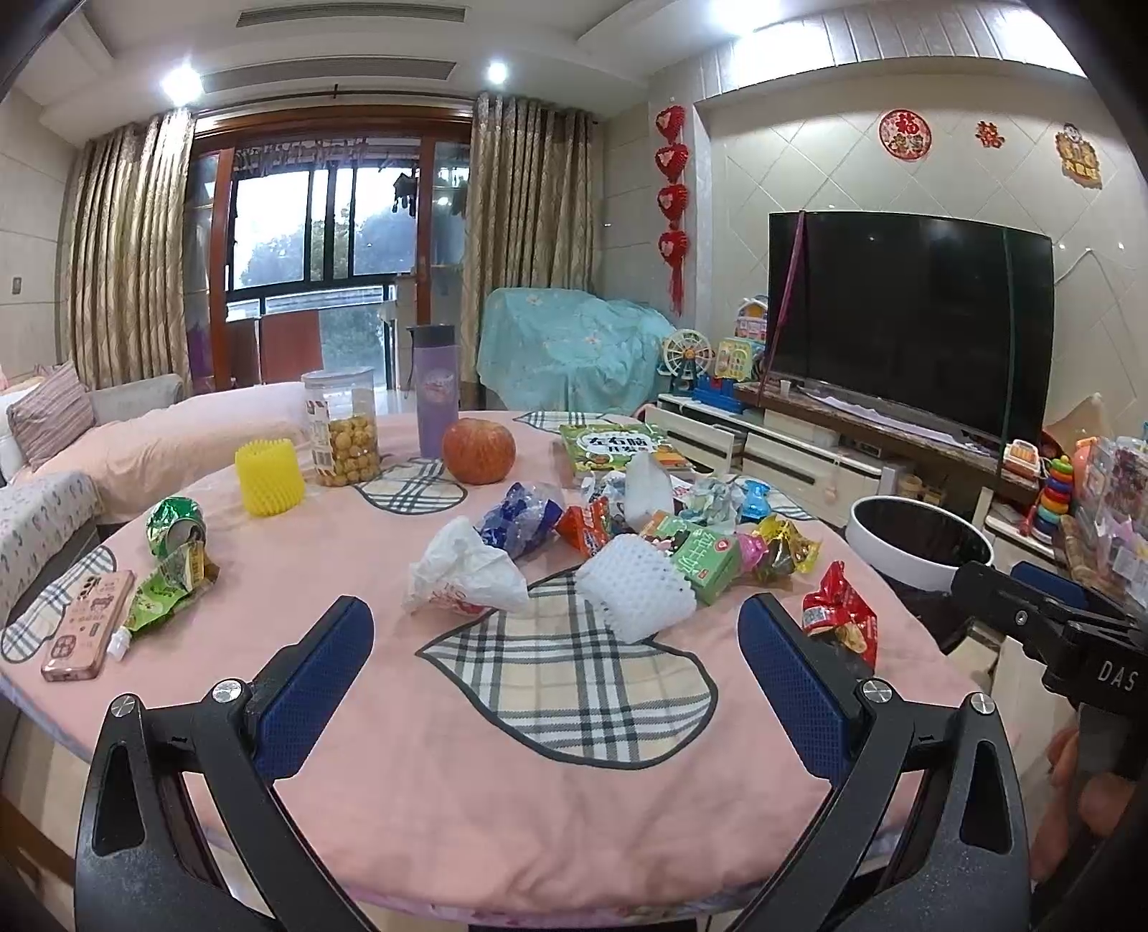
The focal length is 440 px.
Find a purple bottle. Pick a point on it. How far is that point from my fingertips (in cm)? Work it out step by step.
Where the fingertips would meet: pixel (551, 587), depth ≈ 13.1 cm
Purple bottle: pixel (434, 391), depth ≈ 60.4 cm
Ahead = object depth - fingertip depth = 60.4 - 13.1 = 47.3 cm
Right of the fingertips ≈ -16.6 cm
Down from the fingertips ≈ -14.9 cm
Distance = sqrt(ahead^2 + right^2 + down^2) = sqrt(47.3^2 + (-16.6)^2 + (-14.9)^2) = 52.3 cm
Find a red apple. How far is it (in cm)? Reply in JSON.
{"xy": [478, 451], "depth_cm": 52.6}
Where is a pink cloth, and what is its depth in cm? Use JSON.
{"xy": [467, 760], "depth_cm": 19.1}
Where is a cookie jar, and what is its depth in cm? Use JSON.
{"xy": [341, 437], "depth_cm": 51.8}
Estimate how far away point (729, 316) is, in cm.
201.5
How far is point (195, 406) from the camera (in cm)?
149.8
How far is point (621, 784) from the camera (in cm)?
17.9
